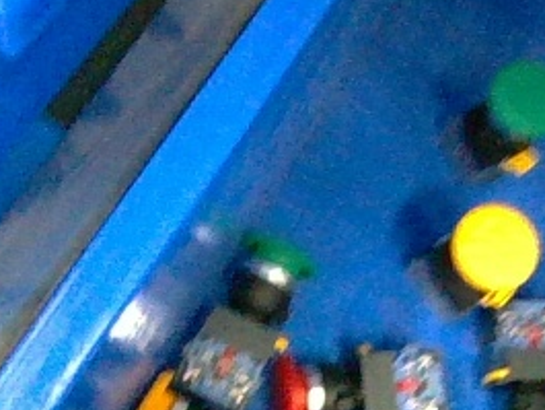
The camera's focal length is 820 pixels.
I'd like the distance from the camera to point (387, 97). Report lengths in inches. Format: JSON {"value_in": 17.2}
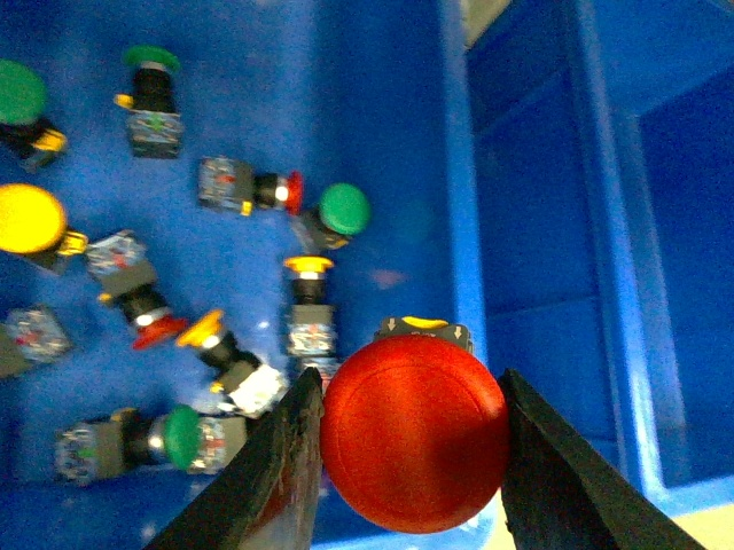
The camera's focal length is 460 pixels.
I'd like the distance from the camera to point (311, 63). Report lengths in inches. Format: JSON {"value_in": 17.2}
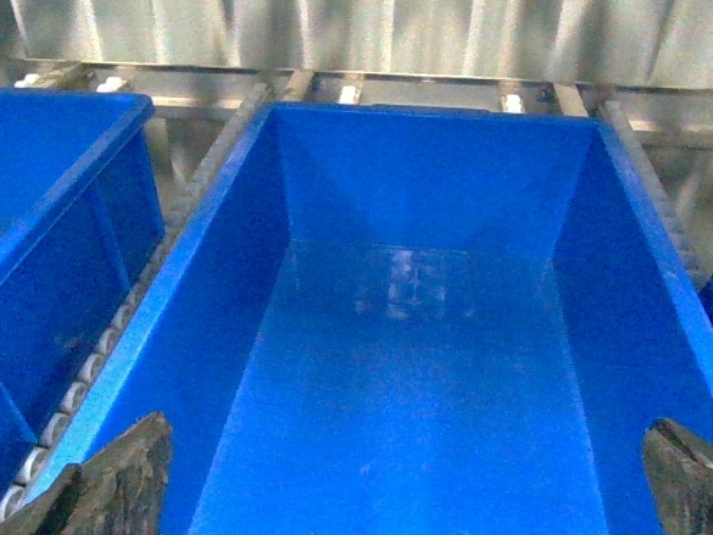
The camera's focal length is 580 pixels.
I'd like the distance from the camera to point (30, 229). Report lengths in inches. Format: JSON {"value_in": 16.1}
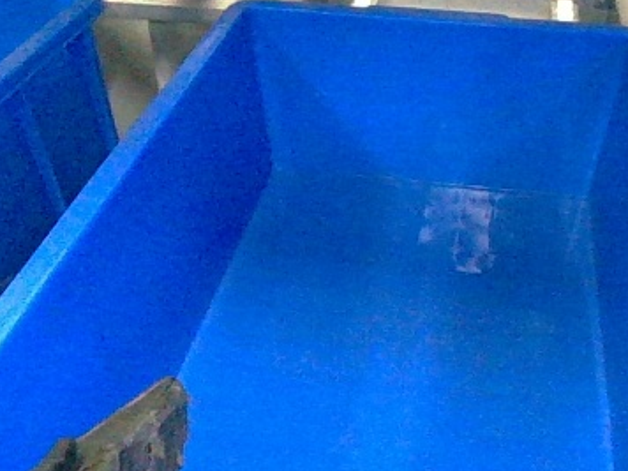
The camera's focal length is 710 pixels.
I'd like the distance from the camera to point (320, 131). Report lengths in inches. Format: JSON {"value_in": 27.4}
